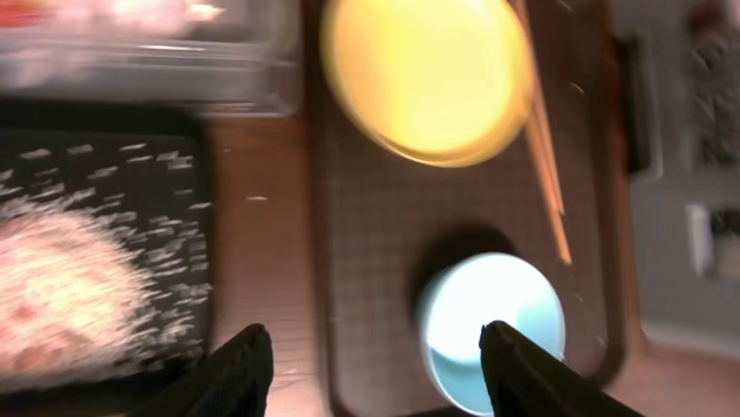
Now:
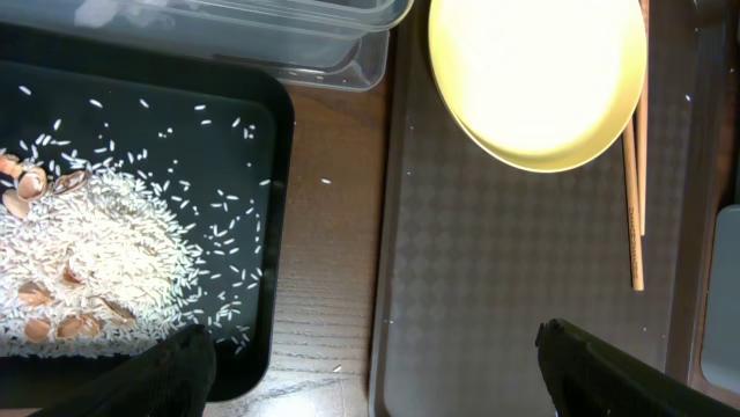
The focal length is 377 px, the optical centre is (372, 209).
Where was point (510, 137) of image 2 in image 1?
[423, 140]
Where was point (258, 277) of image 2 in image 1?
[208, 291]
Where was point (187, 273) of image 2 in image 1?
[139, 295]
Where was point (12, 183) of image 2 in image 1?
out of view
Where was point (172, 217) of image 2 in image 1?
[121, 245]
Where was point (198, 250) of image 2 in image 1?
[148, 273]
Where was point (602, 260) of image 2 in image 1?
[528, 239]
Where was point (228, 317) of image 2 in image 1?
[182, 332]
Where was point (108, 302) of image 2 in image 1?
[63, 331]
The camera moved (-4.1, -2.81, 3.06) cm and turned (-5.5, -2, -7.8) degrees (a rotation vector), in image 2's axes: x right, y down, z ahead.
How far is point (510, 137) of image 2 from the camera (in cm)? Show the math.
In image 1: (423, 140)
Lens distortion: small
Corrected for the turn = (423, 140) rotated by (5.5, 2, 7.8) degrees = (449, 110)
Disparity in x = 449 - 510 = -61 px
Pixels from centre = 449 - 372 = 77 px
Depth = (focal length * move right - pixels from centre * move ahead) / disparity = (377 * (-4.1) - 77 * 3.06) / (-61) = (-1545.7 - 235.62) / (-61) = -1781.32 / (-61) = 29.2 cm
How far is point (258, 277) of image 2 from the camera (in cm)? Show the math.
In image 1: (208, 291)
Lens distortion: small
Corrected for the turn = (208, 291) rotated by (5.5, 2, 7.8) degrees = (219, 232)
Disparity in y = 232 - 277 = -45 px
Pixels from centre = 232 - 209 = 23 px
Depth = (focal length * move down - pixels from centre * move ahead) / disparity = (377 * (-2.81) - 23 * 3.06) / (-45) = (-1059.37 - 70.38) / (-45) = -1129.75 / (-45) = 25.1 cm
